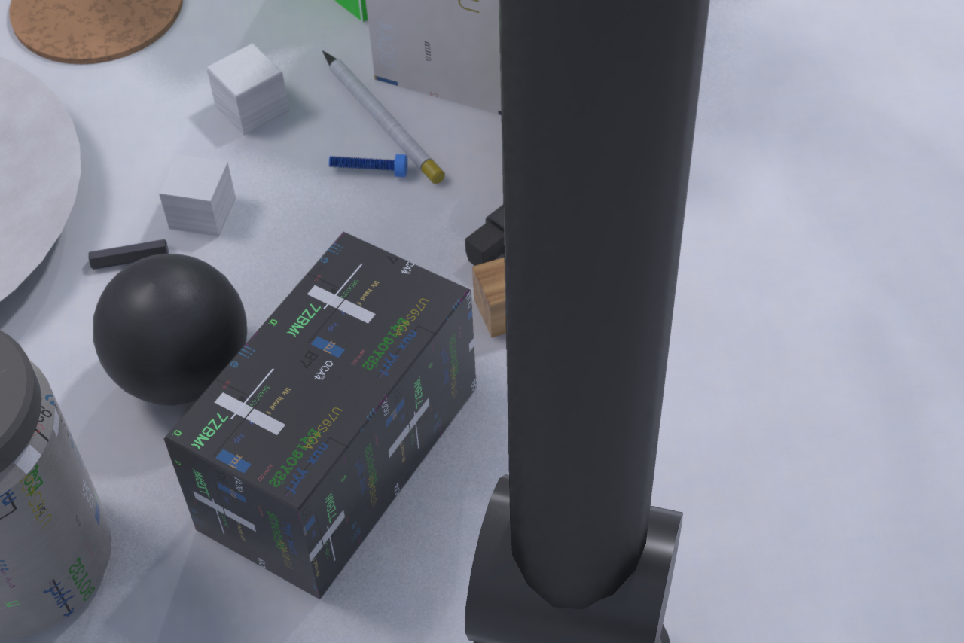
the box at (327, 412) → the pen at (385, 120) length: 23cm
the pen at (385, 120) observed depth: 78cm
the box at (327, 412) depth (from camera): 59cm
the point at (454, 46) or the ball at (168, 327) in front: the ball at (168, 327)
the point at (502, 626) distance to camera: 50cm
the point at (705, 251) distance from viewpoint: 73cm
